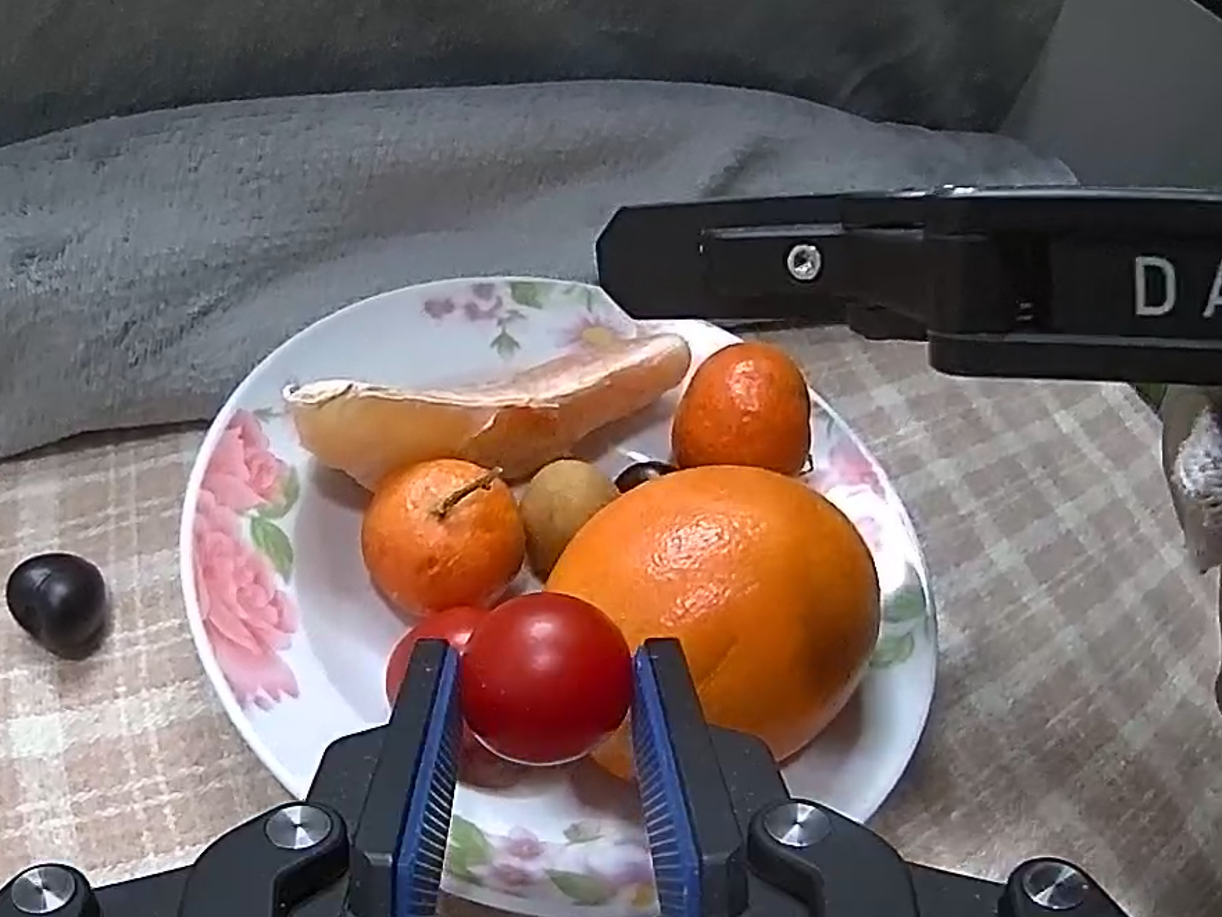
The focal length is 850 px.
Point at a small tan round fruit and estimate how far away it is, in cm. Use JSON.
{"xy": [567, 491], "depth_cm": 19.9}
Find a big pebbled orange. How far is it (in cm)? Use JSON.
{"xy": [745, 566], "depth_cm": 15.1}
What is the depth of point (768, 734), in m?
0.150
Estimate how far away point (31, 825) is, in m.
0.147
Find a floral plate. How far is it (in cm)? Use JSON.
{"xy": [297, 635], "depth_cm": 17.3}
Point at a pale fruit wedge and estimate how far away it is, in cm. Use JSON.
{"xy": [513, 421], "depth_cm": 20.5}
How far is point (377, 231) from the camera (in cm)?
24.2
